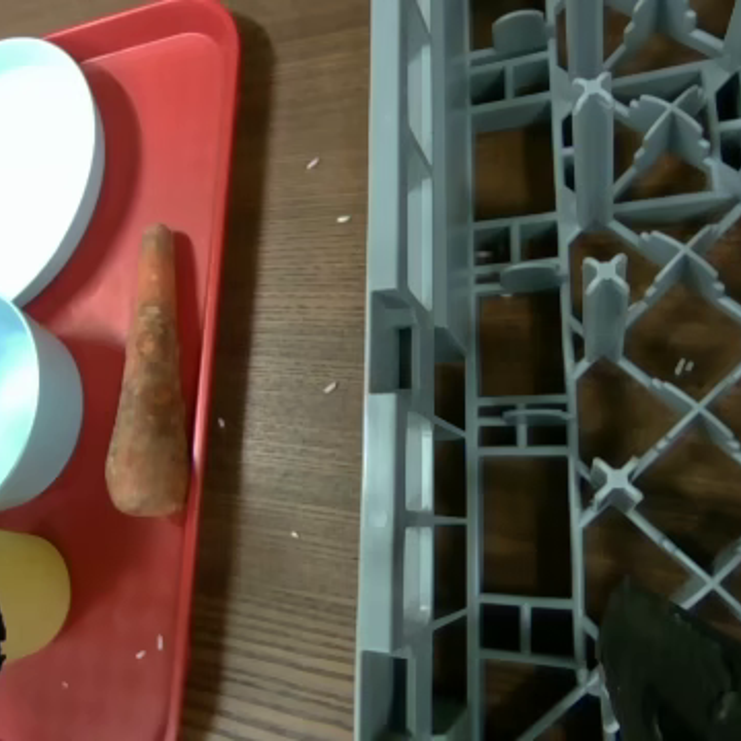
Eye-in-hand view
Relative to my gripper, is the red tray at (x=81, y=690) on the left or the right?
Left

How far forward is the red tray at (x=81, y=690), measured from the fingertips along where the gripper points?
150 millimeters

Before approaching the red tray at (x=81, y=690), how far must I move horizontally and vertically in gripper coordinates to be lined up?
Left 102 millimeters; down 197 millimeters

